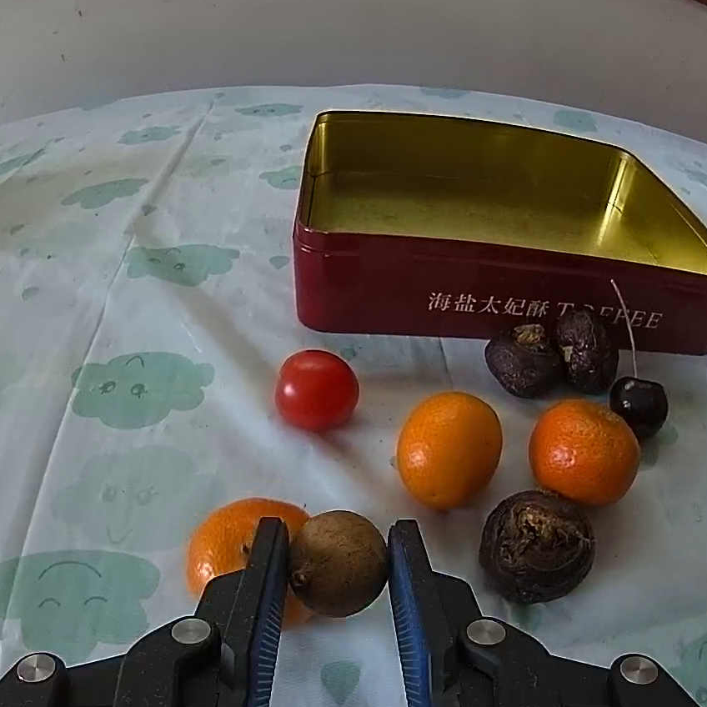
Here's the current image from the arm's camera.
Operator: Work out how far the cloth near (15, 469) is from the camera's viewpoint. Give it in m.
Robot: 0.180 meters
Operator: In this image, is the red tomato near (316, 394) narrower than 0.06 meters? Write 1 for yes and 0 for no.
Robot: 1
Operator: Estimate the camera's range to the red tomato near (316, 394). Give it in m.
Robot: 0.182 meters
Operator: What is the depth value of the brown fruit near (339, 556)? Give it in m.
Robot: 0.110 meters
